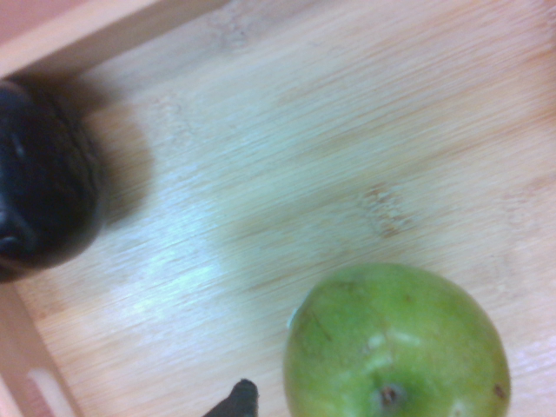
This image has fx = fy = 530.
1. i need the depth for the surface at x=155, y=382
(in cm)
16.7 centimetres.
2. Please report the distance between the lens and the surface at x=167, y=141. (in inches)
6.0 inches.
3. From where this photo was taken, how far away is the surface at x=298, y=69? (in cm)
14.6 centimetres.
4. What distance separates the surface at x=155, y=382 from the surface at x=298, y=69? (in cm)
10.6 centimetres.
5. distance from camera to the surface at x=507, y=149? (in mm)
148 millimetres.
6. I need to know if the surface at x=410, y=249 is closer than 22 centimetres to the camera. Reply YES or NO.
YES.
